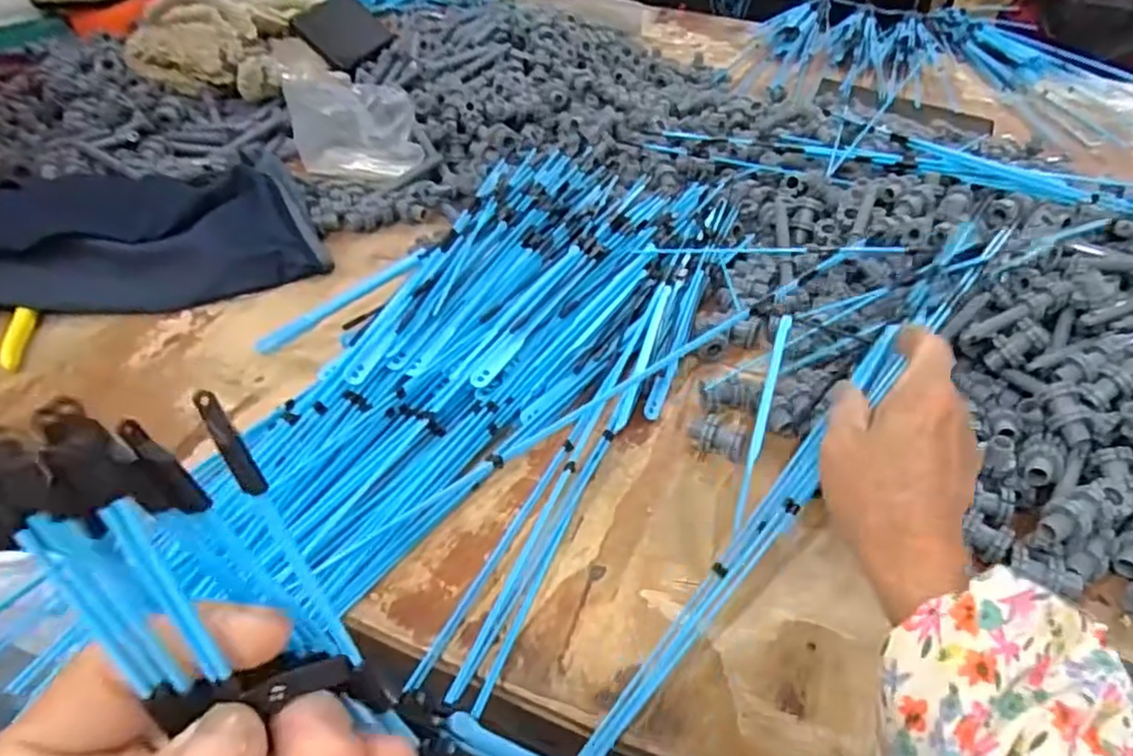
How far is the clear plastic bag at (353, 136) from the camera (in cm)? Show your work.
Opposite edges: (290, 123), (416, 123)
Physical size ≈ 11.9 cm
Size in pixels = 416 - 290 = 126 px
Focal length ≈ 670 px
Depth = focal length · physical size / size in pixels = 670 · 11.9 / 126 = 63.3 cm
